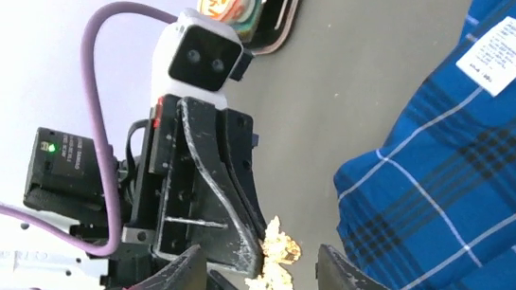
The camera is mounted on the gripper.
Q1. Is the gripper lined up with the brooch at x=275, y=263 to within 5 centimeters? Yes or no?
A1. yes

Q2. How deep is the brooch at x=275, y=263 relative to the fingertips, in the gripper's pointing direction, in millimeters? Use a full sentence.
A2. In the pointing direction, the distance still to close between the jaws and the brooch at x=275, y=263 is 7 millimeters.

